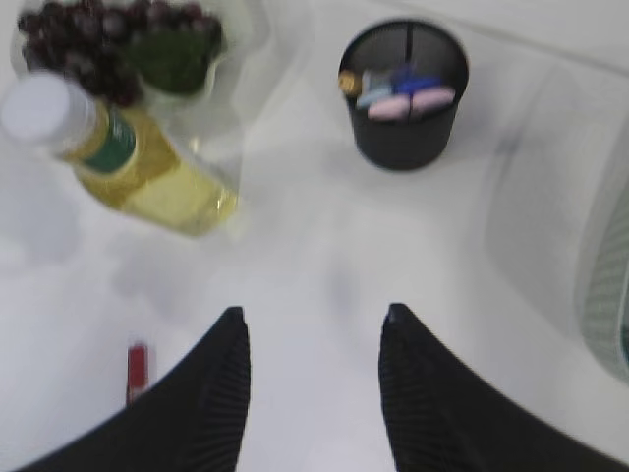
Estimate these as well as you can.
What's the lateral misalignment of the bottle at (121, 156) relative to the jaws? Maybe 10.4 centimetres to the left.
